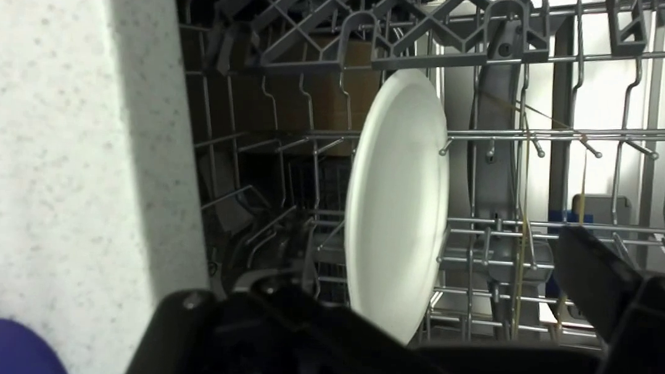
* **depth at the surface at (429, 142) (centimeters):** 31.9
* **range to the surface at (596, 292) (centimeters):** 13.0
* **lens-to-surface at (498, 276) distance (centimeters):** 38.3
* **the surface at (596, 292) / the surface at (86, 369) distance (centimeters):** 16.2
